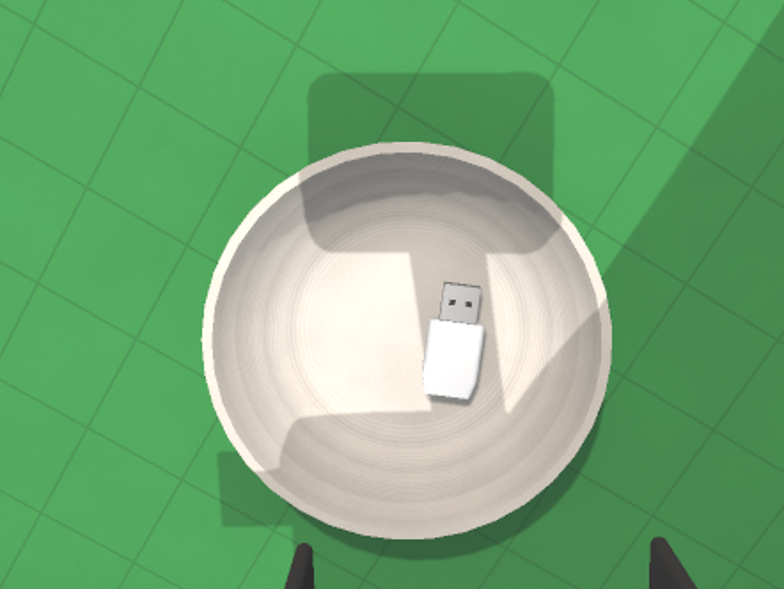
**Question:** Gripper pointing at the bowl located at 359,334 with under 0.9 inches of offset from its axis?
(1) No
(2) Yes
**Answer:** (1) No

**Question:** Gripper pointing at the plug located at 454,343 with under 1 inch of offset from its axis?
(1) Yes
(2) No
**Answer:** (1) Yes

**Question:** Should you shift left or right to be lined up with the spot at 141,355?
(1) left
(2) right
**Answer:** (1) left

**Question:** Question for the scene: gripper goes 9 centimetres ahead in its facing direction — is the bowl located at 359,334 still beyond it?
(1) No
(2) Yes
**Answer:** (2) Yes

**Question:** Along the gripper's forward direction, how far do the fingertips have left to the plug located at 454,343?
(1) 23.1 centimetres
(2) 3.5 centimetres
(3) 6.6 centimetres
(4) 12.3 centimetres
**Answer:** (4) 12.3 centimetres

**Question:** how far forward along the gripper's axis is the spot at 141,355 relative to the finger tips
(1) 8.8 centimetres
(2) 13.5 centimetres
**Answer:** (2) 13.5 centimetres

